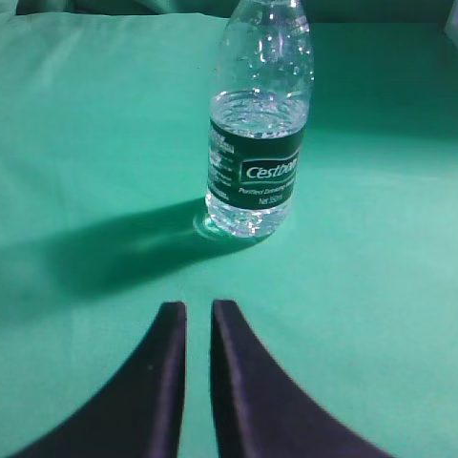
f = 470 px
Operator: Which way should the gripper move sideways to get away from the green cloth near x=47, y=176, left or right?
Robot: right
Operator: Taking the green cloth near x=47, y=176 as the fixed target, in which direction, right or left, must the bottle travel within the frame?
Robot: left
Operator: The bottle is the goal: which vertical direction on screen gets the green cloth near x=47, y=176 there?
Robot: up
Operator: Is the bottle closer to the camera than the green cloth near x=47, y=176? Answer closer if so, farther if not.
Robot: closer
